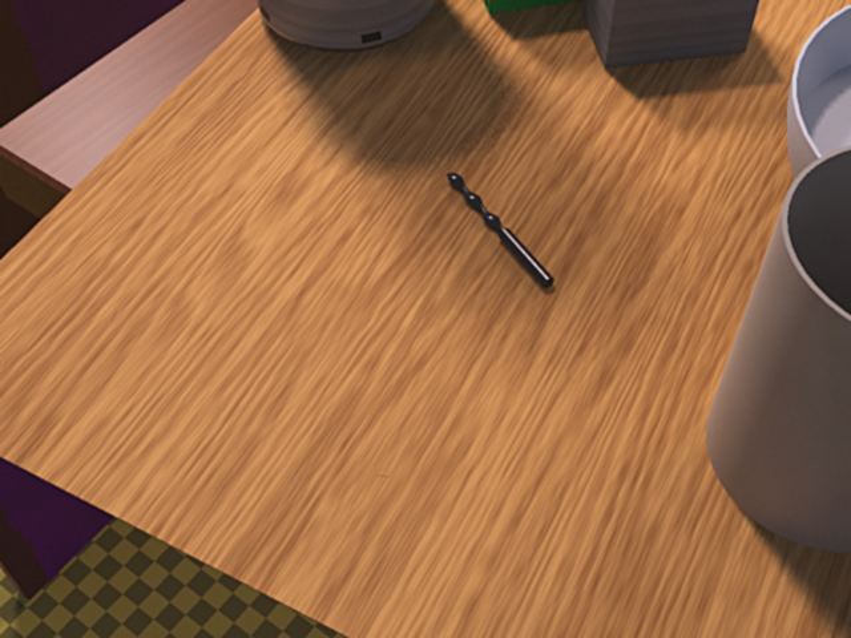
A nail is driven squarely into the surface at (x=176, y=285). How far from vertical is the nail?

Approx. 0 deg

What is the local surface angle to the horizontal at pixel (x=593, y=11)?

Approx. 90 deg

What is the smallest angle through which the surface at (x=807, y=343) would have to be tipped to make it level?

Approx. 90 deg

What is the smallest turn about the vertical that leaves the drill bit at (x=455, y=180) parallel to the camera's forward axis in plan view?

Approx. 30 deg

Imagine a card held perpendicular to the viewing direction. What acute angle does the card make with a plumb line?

Approx. 52 deg

